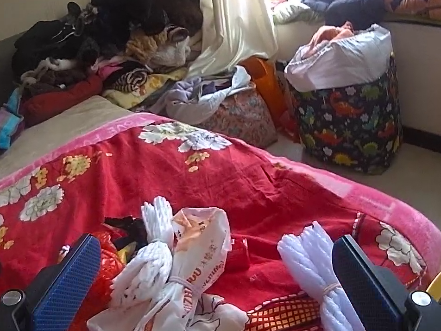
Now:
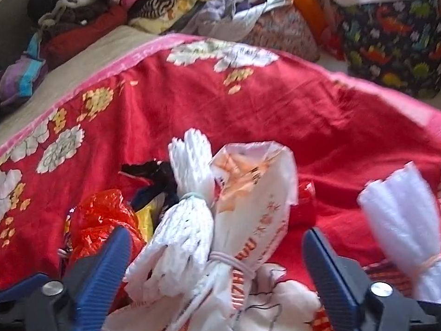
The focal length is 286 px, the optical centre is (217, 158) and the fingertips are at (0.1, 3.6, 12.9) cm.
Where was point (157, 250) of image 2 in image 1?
[135, 267]
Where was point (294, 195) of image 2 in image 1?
[229, 244]
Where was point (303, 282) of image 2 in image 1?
[236, 305]
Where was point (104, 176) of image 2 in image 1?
[84, 228]
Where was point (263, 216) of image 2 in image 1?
[206, 254]
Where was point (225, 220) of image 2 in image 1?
[180, 256]
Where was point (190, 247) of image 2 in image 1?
[157, 265]
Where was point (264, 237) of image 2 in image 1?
[206, 268]
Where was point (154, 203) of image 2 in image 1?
[128, 248]
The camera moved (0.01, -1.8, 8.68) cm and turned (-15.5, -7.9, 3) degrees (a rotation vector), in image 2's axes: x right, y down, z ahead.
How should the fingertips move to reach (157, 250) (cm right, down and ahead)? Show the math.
Same point in image 1: (135, 267)
Lens distortion: too large to triangulate
Estimated depth ~ 13.9 cm
Right of the camera ~ -3.1 cm
Down from the camera ~ 4.7 cm
From the fingertips = (right, down, depth) - fingertips = (-3.1, 4.7, 13.9) - (0.1, 3.6, 12.9) = (-3.2, 1.1, 1.0) cm
Would closing now pinch that exact spot? maybe
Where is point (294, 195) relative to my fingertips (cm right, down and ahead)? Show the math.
Same point in image 1: (229, 244)
Lens distortion: small
Without the rotation = (229, 244) rotated by (15.5, 7.9, -3) degrees = (270, 163)
Disparity in y = 163 - 195 = -32 px
Pixels from centre = 163 - 158 = 5 px
Depth = (focal length * move down - pixels from centre * move ahead) / disparity = (286 * (-1.8) - 5 * 8.68) / (-32) = (-514.8 - 43.4) / (-32) = -558.2 / (-32) = 17.4 cm
Right of the camera ~ 4.9 cm
Down from the camera ~ 2.3 cm
From the fingertips = (right, down, depth) - fingertips = (4.9, 2.3, 17.4) - (0.1, 3.6, 12.9) = (4.8, -1.3, 4.5) cm
Would closing now pinch that exact spot? no
